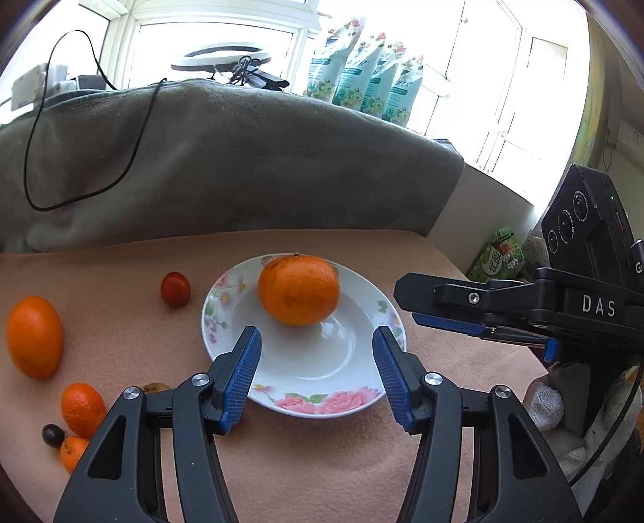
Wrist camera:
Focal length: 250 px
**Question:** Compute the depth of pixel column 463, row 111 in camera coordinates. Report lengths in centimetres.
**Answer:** About 114.4 cm.

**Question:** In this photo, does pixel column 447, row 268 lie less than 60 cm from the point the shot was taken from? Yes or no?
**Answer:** Yes.

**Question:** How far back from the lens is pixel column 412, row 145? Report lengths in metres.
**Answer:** About 0.317 m.

